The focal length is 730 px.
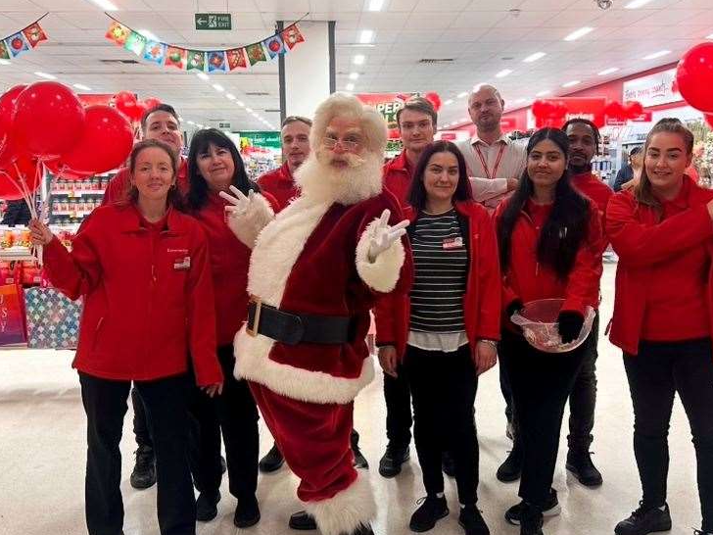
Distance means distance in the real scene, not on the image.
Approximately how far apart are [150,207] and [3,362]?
3.61 meters

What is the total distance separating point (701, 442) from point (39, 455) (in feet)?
9.72

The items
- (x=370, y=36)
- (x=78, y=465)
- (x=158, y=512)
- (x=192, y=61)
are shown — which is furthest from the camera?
(x=370, y=36)

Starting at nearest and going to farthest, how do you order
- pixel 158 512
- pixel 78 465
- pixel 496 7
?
pixel 158 512 < pixel 78 465 < pixel 496 7

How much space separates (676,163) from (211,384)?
1.67 metres

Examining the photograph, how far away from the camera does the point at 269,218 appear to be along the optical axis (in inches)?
97.3

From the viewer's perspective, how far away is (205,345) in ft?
8.09

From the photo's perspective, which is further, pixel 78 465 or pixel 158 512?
pixel 78 465

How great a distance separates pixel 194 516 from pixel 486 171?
1940mm

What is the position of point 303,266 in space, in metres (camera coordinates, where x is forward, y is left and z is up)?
(2.13, 0.15, 0.00)

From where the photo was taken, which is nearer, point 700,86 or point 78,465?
point 700,86

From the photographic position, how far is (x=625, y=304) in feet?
7.85

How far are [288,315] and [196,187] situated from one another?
0.84m

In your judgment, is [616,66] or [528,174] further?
[616,66]

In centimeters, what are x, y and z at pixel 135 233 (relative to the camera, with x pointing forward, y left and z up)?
(242, 71, 11)

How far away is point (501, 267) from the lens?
2.60m

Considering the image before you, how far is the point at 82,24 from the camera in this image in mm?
10258

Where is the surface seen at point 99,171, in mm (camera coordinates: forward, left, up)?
(3099, 1054, 391)

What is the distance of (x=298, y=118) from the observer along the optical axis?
10.7 ft

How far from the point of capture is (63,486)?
3.24m

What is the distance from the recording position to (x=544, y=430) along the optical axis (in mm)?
2479

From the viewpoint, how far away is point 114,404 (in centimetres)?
247

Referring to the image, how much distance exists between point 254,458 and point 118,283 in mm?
854
